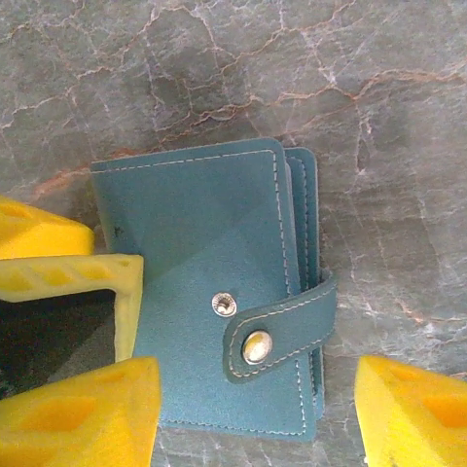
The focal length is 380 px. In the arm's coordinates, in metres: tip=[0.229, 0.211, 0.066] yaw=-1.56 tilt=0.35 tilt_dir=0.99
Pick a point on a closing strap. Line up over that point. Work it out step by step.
Closing strap: at (298, 323)
Spot straight below the gripper: (272, 341)
Gap right in the picture ≈ 0.006 m
Gap up in the picture ≈ 0.001 m
Picture right, in the arm's axes = (cos(yaw), sin(yaw)) = (cos(-1.56), sin(-1.56)) = (0.011, -1.000)
Picture up, in the arm's axes = (-sin(yaw), cos(yaw)) = (1.000, 0.011)
Move = gap right × picture right + gap up × picture up = 0.006 × (0.011, -1.000) + 0.001 × (1.000, 0.011) = (0.001, -0.006) m
Target = tip + move = (0.229, 0.211) + (0.001, -0.006) = (0.230, 0.205) m
Length of the move = √(0.001² + (-0.006)²) = 0.006 m
Lined up to begin with (within 0.02 m)? 0.006 < 0.02, so yes
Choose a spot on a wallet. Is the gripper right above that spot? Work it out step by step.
Wallet: at (220, 218)
Spot straight below the gripper: (272, 341)
Gap right in the picture ≈ -0.021 m
Gap up in the picture ≈ 0.030 m
Picture right, in the arm's axes = (cos(yaw), sin(yaw)) = (cos(-1.56), sin(-1.56)) = (0.011, -1.000)
Picture up, in the arm's axes = (-sin(yaw), cos(yaw)) = (1.000, 0.011)
Move = gap right × picture right + gap up × picture up = -0.021 × (0.011, -1.000) + 0.030 × (1.000, 0.011) = (0.030, 0.021) m
Target = tip + move = (0.229, 0.211) + (0.030, 0.021) = (0.259, 0.232) m
Length of the move = √(0.030² + 0.021²) = 0.037 m
Lined up (within 0.02 m)? 0.037 ≥ 0.02, so no
